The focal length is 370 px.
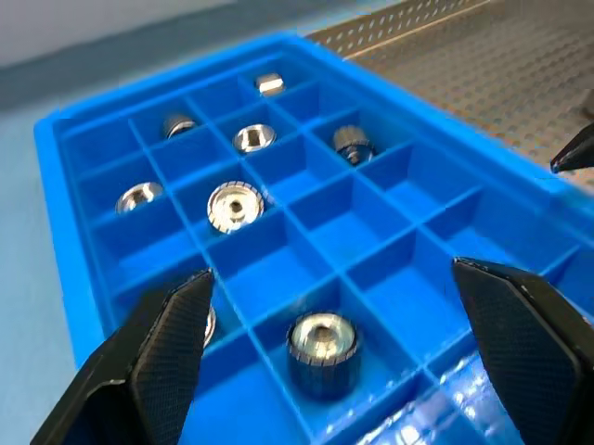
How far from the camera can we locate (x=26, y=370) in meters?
0.21

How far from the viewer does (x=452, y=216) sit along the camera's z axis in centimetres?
21.3

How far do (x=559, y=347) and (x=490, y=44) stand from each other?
0.45 meters

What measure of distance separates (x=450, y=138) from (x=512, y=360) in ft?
0.56

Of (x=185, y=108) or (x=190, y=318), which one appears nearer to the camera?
(x=190, y=318)

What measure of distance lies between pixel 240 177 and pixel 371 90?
0.372ft

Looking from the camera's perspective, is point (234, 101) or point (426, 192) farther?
point (234, 101)

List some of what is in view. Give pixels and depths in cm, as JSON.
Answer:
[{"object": "roller", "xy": [320, 346], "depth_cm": 16.9}]

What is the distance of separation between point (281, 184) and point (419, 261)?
4.62 inches

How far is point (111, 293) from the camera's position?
0.18 metres

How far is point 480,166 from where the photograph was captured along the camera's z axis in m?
0.21

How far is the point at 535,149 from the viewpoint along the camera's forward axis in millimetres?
281

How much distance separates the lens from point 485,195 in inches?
8.26

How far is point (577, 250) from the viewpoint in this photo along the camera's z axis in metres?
0.17

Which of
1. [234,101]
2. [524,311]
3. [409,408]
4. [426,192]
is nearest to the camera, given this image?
[524,311]

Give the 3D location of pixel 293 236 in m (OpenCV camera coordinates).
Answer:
(-0.002, 0.007, 0.225)

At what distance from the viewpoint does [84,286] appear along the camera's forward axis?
16.5 cm

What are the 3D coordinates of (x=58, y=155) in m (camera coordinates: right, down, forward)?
(-0.158, -0.047, 0.240)
